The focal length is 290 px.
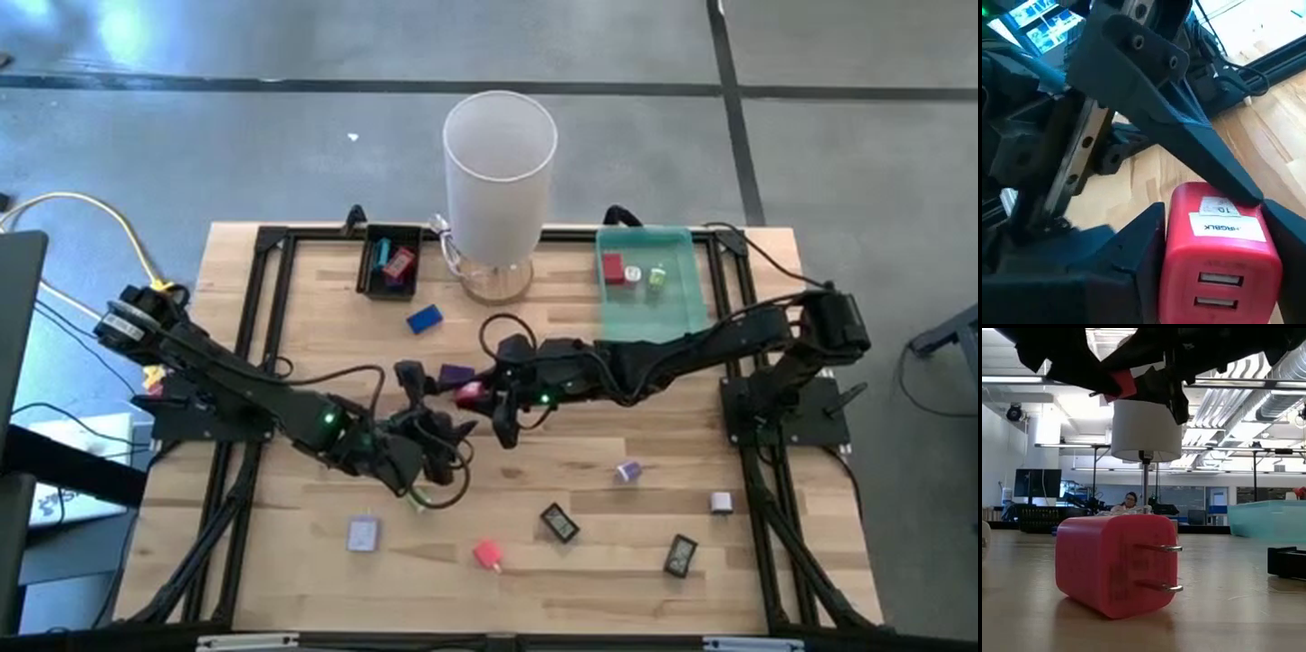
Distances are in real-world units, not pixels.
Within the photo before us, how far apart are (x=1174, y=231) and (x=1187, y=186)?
0.029 m

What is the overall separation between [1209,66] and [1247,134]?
128 mm

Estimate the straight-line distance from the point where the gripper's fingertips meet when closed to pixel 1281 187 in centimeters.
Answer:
25.5

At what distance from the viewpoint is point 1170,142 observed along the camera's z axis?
103 mm

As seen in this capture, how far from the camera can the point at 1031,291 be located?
0.123 ft

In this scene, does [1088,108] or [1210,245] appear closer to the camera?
[1210,245]

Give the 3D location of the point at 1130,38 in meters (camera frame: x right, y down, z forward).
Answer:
(-0.004, -0.046, 0.109)

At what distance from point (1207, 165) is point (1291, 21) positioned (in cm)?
62.6

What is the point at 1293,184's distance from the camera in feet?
1.041

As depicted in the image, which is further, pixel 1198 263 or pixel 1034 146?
pixel 1034 146

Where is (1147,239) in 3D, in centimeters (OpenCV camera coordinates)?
(0.1, 2.0, 7.5)

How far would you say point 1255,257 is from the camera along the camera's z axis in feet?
0.238

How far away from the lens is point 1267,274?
73mm

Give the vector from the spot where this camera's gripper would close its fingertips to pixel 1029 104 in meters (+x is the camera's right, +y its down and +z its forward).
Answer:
(-0.076, -0.044, 0.028)

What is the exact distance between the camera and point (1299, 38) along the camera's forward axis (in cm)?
48.5

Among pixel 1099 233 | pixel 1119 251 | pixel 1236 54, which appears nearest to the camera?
pixel 1119 251

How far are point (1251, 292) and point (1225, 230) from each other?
1.8cm

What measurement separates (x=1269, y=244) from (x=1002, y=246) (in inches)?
4.94

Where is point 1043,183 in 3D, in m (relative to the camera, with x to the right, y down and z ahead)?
(-0.047, 0.010, 0.148)

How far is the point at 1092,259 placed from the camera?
67 mm

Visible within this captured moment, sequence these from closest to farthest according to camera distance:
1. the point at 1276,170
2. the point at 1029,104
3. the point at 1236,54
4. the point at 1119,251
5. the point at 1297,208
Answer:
the point at 1119,251, the point at 1029,104, the point at 1297,208, the point at 1276,170, the point at 1236,54

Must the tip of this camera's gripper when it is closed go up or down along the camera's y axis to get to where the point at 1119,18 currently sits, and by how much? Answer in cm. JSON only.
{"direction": "up", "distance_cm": 6.9}

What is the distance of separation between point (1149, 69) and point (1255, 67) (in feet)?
1.440

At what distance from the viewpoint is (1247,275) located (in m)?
0.074

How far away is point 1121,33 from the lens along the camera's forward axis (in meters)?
0.107

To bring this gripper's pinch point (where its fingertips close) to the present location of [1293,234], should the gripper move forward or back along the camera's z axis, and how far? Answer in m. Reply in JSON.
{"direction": "back", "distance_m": 0.034}
